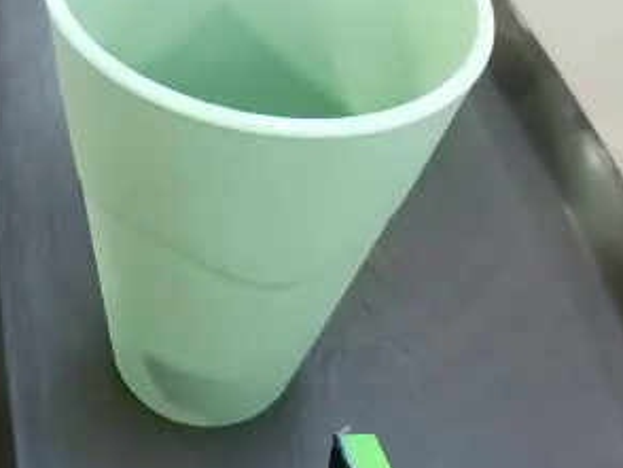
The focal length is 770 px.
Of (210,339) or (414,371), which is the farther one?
(414,371)

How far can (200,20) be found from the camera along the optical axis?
0.197m

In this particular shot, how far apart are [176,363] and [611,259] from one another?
0.214 m

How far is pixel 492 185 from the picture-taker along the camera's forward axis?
0.348 metres

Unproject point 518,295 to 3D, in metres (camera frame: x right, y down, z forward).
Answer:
(0.087, 0.025, 0.315)

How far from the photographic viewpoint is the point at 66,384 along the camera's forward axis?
25.0 centimetres

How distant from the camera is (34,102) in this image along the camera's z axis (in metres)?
0.320

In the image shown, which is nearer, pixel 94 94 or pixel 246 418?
pixel 94 94

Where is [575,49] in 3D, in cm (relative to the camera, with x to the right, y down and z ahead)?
(16.1, -10.9, 43.8)

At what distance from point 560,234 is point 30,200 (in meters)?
0.231

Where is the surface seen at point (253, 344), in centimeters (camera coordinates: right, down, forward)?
(-1.4, 2.8, 19.1)

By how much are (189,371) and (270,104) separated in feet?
0.262

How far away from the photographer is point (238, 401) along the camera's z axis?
0.232m

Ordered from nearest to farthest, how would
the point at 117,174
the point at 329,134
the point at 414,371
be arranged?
the point at 329,134 → the point at 117,174 → the point at 414,371

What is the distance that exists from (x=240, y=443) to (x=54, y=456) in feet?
0.205

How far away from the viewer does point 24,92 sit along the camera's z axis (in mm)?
321

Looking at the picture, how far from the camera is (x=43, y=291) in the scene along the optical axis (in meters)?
0.268

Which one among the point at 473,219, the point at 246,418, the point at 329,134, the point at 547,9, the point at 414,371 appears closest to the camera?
the point at 329,134

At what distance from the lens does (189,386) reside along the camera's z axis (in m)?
0.219

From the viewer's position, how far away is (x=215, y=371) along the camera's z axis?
207 mm

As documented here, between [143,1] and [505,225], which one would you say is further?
[505,225]

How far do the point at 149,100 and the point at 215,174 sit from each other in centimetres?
1.8

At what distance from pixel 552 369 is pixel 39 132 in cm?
23.4
